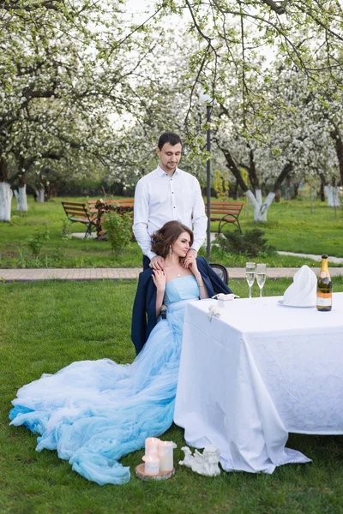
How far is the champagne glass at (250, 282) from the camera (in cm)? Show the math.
Opposite edges: (250, 262), (250, 298)
Real size ~ 22.4 cm
Apparent size = 298 - 262 = 36 px
Focal length ~ 660 px
Distance from the camera = focal length * real size / apparent size = 660 * 22.4 / 36 = 410.7 cm
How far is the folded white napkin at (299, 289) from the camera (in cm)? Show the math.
Opposite edges: (304, 265), (303, 307)
Real size ~ 25.1 cm
Apparent size = sqrt((304 - 303)**2 + (307 - 265)**2) = 42 px
Distance from the camera = focal length * real size / apparent size = 660 * 25.1 / 42 = 394.4 cm
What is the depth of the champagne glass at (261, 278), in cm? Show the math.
Opposite edges: (260, 263), (260, 297)
Real size ~ 20.8 cm
Apparent size = 297 - 263 = 34 px
Distance from the camera = focal length * real size / apparent size = 660 * 20.8 / 34 = 403.8 cm
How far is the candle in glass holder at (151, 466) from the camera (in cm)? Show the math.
Opposite edges: (150, 454), (150, 476)
Real size ~ 11.3 cm
Apparent size = 476 - 454 = 22 px
Distance from the camera = focal length * real size / apparent size = 660 * 11.3 / 22 = 339.0 cm
